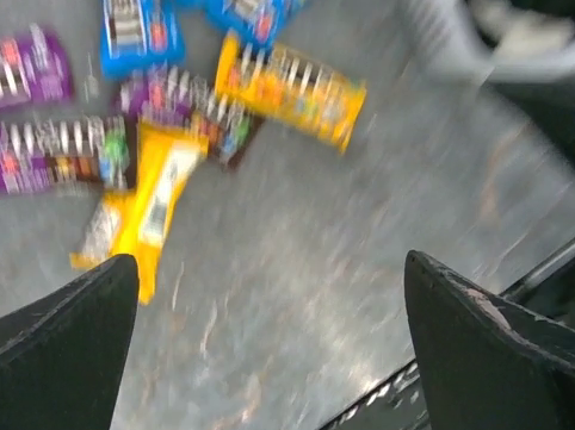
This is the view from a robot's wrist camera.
Horizontal side of the yellow candy bag located at 283,83 where the fingertips appear: left
Horizontal move in the image needed to bring the face-up yellow packet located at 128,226 to the yellow candy bag located at 283,83: right.
Along the image's vertical axis, the face-up yellow packet is displaced from the yellow candy bag located at 283,83 in this direction: down.
